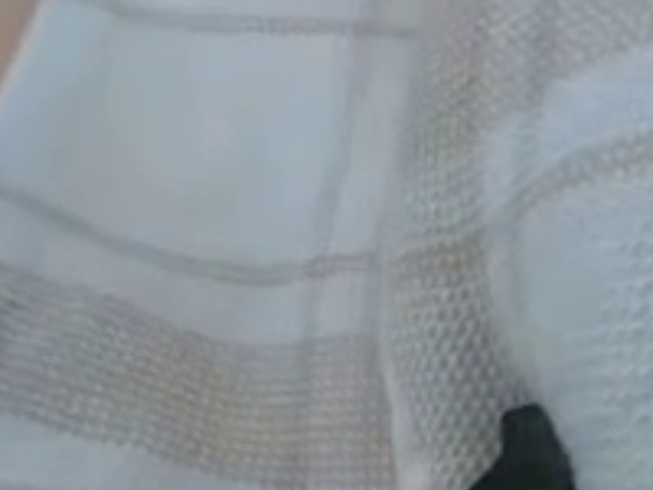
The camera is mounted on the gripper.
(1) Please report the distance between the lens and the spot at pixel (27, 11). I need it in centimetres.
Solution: 19.6 centimetres
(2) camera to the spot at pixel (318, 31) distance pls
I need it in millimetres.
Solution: 169 millimetres
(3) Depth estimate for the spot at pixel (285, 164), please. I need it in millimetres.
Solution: 162 millimetres
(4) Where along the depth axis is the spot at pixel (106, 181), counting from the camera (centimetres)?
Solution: 17.3 centimetres
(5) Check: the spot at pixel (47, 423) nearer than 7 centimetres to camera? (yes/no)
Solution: no
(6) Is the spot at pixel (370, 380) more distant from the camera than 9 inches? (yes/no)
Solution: no
